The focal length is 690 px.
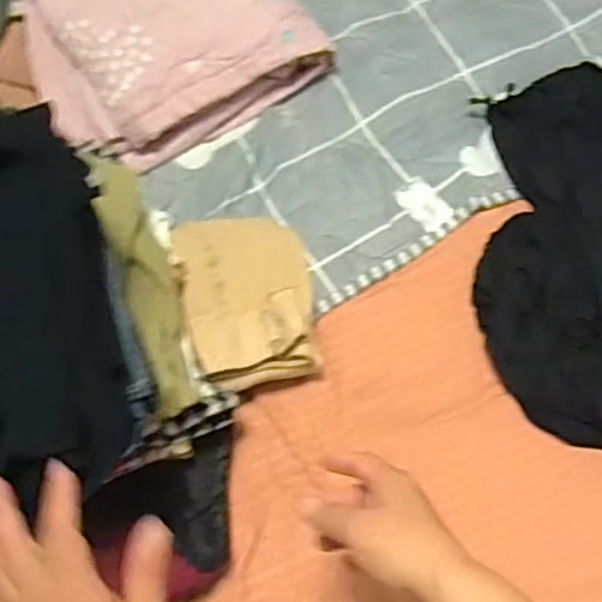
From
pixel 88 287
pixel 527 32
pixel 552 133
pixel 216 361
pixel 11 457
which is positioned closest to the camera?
pixel 11 457

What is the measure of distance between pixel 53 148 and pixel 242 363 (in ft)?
0.946

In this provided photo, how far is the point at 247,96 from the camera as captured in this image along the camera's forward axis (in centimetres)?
91.9

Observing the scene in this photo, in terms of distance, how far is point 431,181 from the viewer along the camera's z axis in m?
0.869

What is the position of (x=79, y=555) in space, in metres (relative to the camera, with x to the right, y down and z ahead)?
(-0.125, 0.145, 0.399)

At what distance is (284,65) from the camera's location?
0.908 meters

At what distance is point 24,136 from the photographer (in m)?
0.504

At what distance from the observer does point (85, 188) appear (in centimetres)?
53.4

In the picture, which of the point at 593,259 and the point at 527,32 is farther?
the point at 527,32

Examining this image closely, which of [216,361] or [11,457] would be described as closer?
[11,457]

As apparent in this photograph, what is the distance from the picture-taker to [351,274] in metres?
0.835

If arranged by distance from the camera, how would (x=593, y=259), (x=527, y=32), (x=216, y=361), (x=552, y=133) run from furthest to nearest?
1. (x=527, y=32)
2. (x=552, y=133)
3. (x=593, y=259)
4. (x=216, y=361)

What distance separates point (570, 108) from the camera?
868 millimetres

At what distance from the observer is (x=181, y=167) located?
0.953m

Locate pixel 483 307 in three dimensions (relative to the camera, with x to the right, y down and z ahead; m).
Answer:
(0.213, 0.008, 0.792)

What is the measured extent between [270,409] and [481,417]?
9.38 inches

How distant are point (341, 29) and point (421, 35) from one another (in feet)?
0.376

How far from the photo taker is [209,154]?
0.955 metres

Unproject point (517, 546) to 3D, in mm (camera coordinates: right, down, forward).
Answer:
(233, 264, 719)

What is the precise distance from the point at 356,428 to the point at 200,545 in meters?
0.215

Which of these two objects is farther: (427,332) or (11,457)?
(427,332)

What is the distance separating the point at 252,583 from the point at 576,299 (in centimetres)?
46.5

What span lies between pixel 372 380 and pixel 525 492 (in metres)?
0.209
